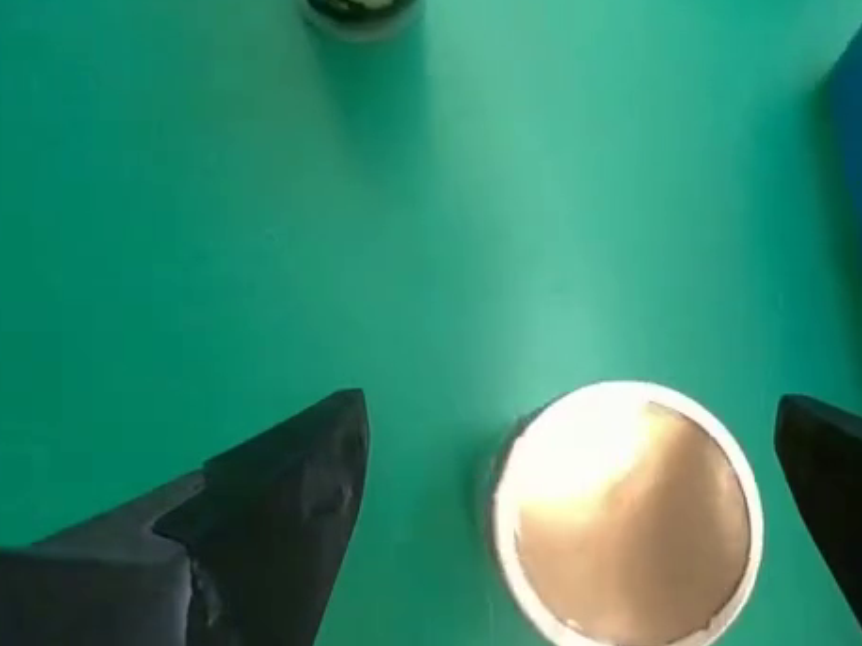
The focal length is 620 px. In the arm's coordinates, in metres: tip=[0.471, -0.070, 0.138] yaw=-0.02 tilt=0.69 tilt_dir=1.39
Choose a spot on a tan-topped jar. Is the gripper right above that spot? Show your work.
Tan-topped jar: pixel (623, 513)
Where the gripper would land: (555, 434)
Error right in the image: about 0.015 m
Error up in the image: about -0.016 m
Image right, in the arm's axes = (cos(yaw), sin(yaw)) = (cos(-0.02), sin(-0.02)) = (1.000, -0.020)
Image up, in the arm's axes = (-sin(yaw), cos(yaw)) = (0.020, 1.000)
Move = error right * image right + error up * image up = 0.015 * (1.000, -0.020) + (-0.016) * (0.020, 1.000) = (0.015, -0.016) m
Target = tip + move = (0.471, -0.070) + (0.015, -0.016) = (0.486, -0.086) m
Distance to move = sqrt(0.015^2 + (-0.016)^2) = 0.022 m
Lined up (within 0.02 m)? 0.022 >= 0.02, so no
